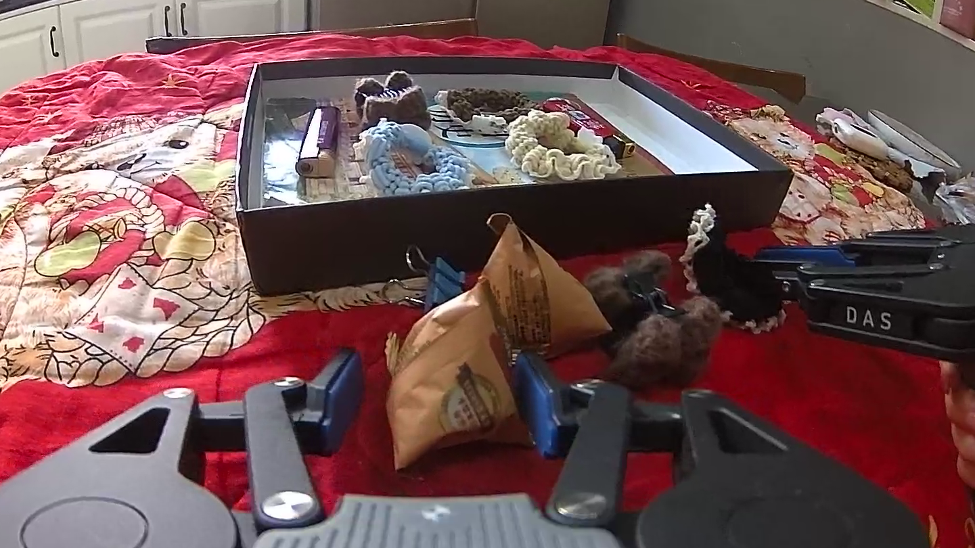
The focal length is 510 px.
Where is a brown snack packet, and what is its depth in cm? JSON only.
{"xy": [448, 396], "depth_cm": 12.9}
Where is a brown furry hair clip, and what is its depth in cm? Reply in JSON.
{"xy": [659, 341], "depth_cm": 16.0}
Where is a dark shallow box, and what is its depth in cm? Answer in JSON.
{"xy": [302, 247], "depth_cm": 19.0}
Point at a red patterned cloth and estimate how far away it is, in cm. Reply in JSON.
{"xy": [850, 394], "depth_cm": 16.4}
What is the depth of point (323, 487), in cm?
13.2
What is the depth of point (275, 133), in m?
0.32
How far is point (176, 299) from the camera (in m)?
0.19
